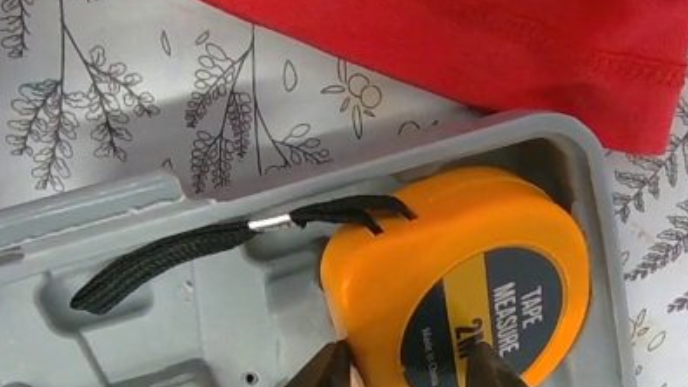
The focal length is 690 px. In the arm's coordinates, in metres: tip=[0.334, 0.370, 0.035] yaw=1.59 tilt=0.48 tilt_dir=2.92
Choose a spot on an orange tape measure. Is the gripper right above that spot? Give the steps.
Orange tape measure: at (457, 304)
Where the gripper would land: (407, 352)
Gap right in the image ≈ 0.011 m
Gap up in the image ≈ 0.012 m
Image right, in the arm's axes = (cos(yaw), sin(yaw)) = (cos(1.59), sin(1.59)) = (-0.019, 1.000)
Image up, in the arm's axes = (-sin(yaw), cos(yaw)) = (-1.000, -0.019)
Move = gap right × image right + gap up × image up = 0.011 × (-0.019, 1.000) + 0.012 × (-1.000, -0.019) = (-0.012, 0.011) m
New position = tip + move = (0.334, 0.370) + (-0.012, 0.011) = (0.322, 0.381) m
Length of the move = √((-0.012)² + 0.011²) = 0.016 m
Lined up (within 0.02 m)? 0.016 < 0.02, so yes
